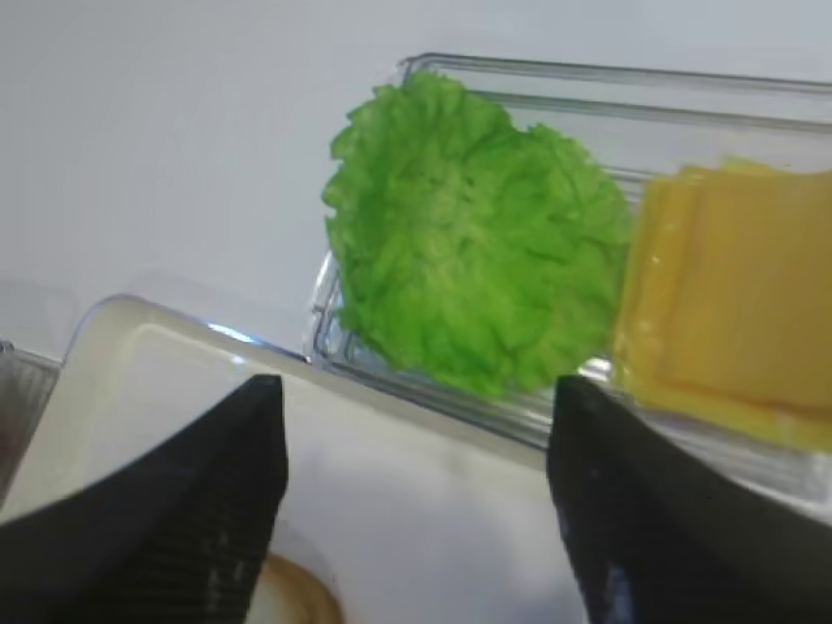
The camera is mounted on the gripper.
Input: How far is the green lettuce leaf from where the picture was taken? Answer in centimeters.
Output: 26.1cm, roughly.
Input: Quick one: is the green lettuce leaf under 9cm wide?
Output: Nope.
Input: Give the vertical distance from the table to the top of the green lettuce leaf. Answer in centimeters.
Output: It reaches 9.9cm.
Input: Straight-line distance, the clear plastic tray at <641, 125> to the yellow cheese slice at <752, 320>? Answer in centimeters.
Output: About 9.3cm, straight-line.
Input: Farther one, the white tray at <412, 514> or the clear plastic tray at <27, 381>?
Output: The clear plastic tray, I'd say.
